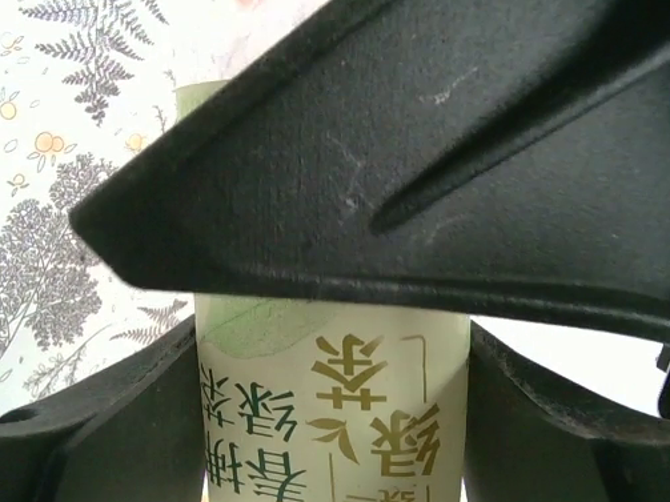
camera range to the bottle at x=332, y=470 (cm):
10.6
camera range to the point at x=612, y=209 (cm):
6.9
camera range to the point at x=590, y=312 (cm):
7.2
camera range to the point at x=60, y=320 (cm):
32.3
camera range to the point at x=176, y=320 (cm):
41.0
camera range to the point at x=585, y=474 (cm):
6.3
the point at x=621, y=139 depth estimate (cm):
6.7
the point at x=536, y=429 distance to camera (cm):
7.9
